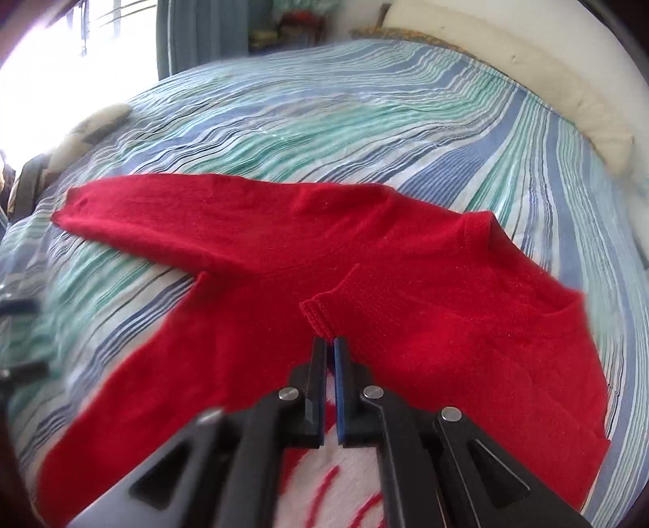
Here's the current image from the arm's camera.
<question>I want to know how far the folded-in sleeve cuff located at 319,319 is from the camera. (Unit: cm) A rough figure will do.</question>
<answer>About 12 centimeters</answer>
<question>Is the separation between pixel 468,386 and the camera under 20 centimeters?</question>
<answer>Yes</answer>
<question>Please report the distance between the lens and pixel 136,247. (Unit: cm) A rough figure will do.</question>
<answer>About 14 centimeters</answer>
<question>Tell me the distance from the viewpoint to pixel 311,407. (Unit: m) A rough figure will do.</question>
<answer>About 0.07 meters</answer>
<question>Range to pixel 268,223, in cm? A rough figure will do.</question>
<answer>About 16 centimeters</answer>
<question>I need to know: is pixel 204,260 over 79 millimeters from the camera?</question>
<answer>Yes</answer>
